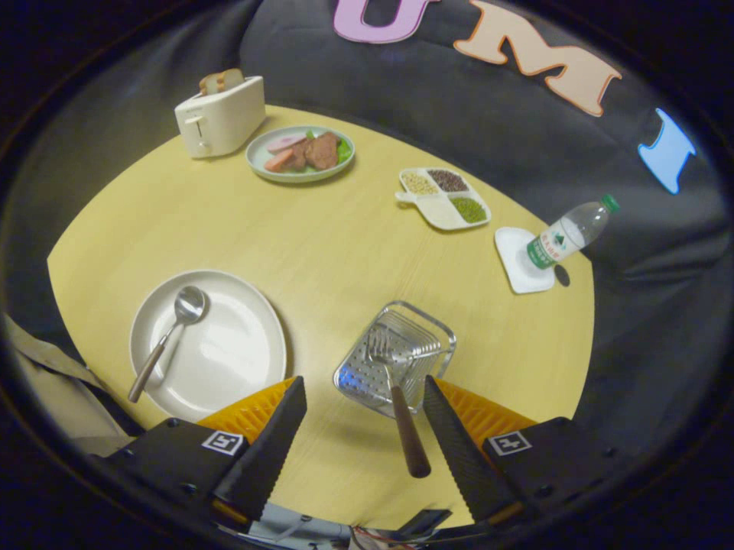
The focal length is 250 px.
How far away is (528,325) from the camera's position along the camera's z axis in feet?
1.073

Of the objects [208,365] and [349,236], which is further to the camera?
[349,236]

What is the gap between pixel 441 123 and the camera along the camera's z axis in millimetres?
451

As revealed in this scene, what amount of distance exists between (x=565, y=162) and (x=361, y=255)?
496 mm

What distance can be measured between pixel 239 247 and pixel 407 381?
0.965ft

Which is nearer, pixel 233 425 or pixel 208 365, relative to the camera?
pixel 233 425

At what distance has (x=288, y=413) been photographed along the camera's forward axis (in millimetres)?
104

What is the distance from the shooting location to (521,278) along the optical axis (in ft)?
1.173

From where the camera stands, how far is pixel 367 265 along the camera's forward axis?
0.333 metres

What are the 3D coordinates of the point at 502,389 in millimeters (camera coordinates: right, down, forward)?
(186, 179, 273)

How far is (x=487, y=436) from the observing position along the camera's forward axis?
0.230 feet

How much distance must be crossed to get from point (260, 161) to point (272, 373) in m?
0.419

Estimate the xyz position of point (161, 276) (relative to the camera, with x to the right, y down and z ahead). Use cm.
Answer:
(-29.9, -0.1, 27.4)

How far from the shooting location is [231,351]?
24.3 cm

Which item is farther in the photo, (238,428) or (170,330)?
(170,330)

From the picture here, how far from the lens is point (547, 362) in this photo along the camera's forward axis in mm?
300

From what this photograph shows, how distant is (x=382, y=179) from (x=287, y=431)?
442 mm

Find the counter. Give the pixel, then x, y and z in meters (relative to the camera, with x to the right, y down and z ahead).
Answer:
[308, 244], at (-0.080, -0.048, 0.334)

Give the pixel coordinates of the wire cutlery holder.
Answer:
[397, 358]
